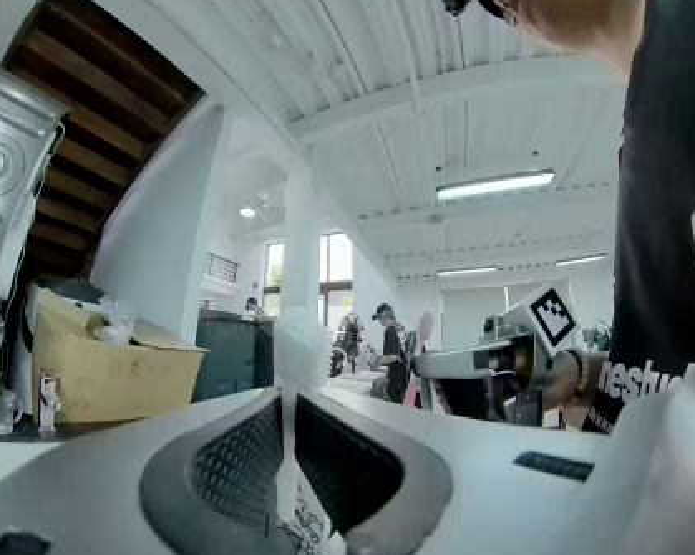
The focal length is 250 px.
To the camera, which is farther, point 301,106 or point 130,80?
point 301,106

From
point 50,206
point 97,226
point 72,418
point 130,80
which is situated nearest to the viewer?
point 72,418

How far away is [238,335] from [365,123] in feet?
5.90

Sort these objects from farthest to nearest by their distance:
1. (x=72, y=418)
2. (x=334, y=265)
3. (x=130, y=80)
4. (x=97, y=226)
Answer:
(x=334, y=265), (x=97, y=226), (x=130, y=80), (x=72, y=418)

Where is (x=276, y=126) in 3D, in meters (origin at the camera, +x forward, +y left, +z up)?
(1.579, 0.466, 1.095)

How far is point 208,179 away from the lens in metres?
1.21

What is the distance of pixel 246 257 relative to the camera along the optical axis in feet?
13.57

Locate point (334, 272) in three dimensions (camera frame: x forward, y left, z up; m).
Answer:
(4.922, 0.251, 0.097)

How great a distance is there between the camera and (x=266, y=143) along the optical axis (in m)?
1.72

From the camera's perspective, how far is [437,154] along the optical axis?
2.31 metres

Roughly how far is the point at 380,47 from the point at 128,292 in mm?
2328

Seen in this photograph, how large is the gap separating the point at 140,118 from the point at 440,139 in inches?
95.10

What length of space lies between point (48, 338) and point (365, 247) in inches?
149.65

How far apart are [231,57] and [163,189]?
3.335 ft

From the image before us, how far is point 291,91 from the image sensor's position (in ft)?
5.15

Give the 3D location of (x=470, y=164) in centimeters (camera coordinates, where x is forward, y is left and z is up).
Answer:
(244.3, -129.8, 112.1)

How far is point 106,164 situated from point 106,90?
58.5cm

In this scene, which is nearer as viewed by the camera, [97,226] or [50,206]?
[50,206]

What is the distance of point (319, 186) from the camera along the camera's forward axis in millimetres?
2182

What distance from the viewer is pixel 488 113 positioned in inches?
70.65

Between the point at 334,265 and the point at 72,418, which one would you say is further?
the point at 334,265

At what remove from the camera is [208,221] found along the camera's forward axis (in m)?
1.21

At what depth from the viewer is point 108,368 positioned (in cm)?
51.4
